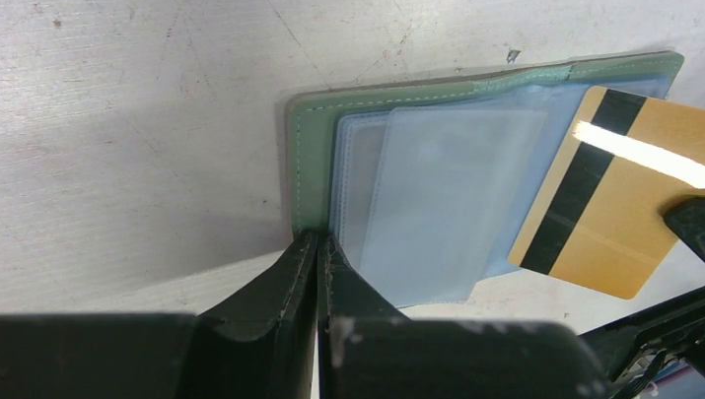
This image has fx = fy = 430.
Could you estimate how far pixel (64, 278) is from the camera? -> It's about 0.123 metres away.
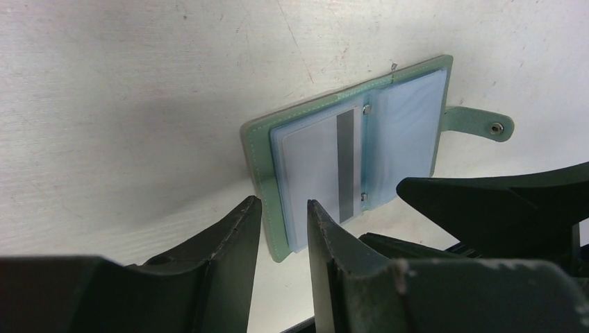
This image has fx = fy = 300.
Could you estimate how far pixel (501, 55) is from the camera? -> It's about 0.244 metres away.
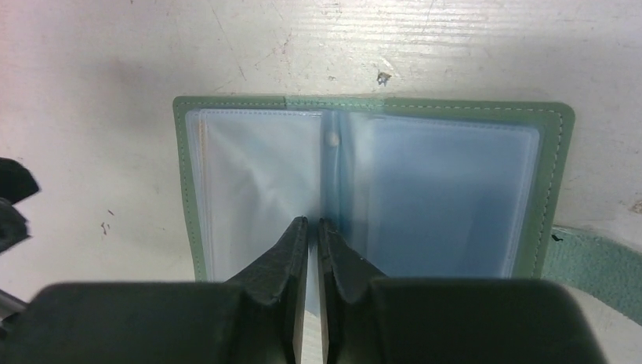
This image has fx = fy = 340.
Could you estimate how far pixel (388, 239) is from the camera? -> It's about 0.138 metres away.
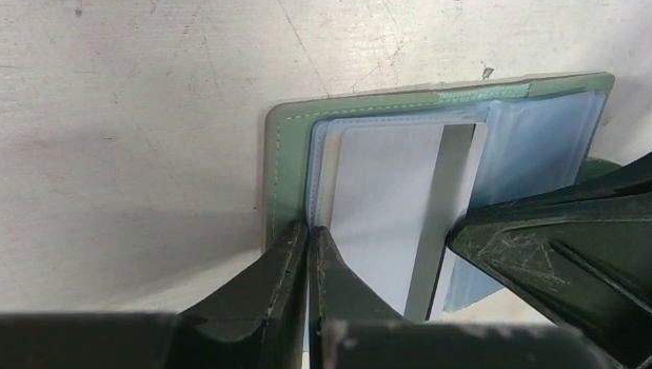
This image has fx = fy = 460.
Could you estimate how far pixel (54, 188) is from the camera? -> It's about 0.110 metres away.
